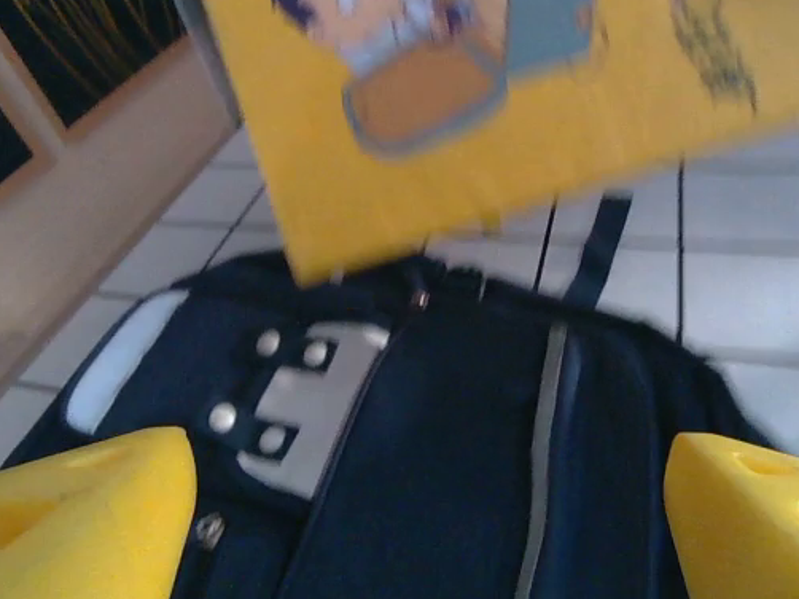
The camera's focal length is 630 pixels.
Centring the book near 551,24 horizontally in the photo means moving it to the left.
The book near 551,24 reaches the bag near 440,438 after moving, by the camera's directions, 3.2 centimeters left, 17.3 centimeters down and 11.9 centimeters forward.
